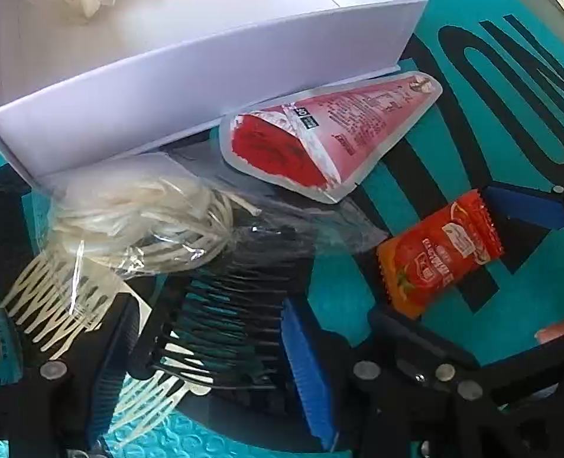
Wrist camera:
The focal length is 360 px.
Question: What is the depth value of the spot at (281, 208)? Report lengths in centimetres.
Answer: 16.4

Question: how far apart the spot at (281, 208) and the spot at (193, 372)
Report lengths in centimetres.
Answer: 8.0

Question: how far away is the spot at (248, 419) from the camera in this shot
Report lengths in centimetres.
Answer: 13.1

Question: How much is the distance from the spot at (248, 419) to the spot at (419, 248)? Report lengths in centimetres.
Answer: 10.4

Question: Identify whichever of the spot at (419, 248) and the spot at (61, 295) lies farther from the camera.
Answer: spot at (419, 248)

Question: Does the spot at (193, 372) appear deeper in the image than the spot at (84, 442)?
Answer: Yes.

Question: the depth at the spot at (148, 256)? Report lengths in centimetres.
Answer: 13.8

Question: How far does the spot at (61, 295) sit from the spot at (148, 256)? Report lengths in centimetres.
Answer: 4.6

